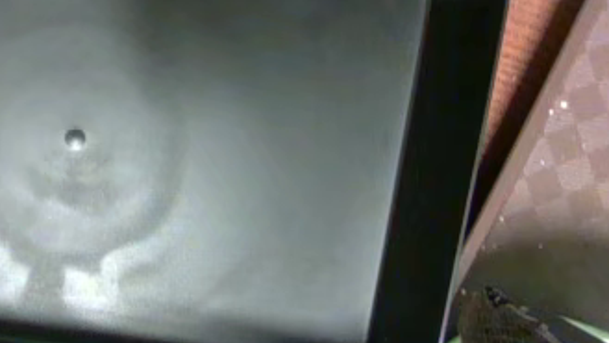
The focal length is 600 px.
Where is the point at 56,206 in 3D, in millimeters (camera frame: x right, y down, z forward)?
(-95, 14, 221)

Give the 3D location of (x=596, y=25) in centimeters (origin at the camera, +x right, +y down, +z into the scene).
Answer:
(10.9, -5.6, 24.4)

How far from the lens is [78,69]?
0.212m

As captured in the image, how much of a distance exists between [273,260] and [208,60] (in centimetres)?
8.1

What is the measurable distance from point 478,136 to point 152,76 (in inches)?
4.49

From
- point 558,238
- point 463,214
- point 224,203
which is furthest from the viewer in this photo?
point 558,238

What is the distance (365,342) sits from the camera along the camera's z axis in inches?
9.98

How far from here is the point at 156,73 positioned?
21.7 centimetres

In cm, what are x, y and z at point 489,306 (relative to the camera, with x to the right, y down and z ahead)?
(2.5, 1.9, 9.3)

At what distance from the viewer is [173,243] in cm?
23.2

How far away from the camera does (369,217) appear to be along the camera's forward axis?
244 mm

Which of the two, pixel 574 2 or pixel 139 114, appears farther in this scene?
pixel 574 2

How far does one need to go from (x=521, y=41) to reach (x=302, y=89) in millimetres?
85

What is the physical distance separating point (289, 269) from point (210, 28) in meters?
0.098

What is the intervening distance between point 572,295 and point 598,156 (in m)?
0.056

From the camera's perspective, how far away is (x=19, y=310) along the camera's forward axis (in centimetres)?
22.7

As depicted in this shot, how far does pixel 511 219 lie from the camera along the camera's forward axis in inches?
9.99

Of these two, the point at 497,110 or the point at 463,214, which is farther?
the point at 497,110

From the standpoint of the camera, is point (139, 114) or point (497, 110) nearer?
point (139, 114)

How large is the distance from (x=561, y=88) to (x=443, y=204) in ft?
0.234

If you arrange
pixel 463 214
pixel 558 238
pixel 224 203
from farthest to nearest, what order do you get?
pixel 558 238 → pixel 224 203 → pixel 463 214

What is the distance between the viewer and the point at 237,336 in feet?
0.801

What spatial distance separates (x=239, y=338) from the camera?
24.5 centimetres
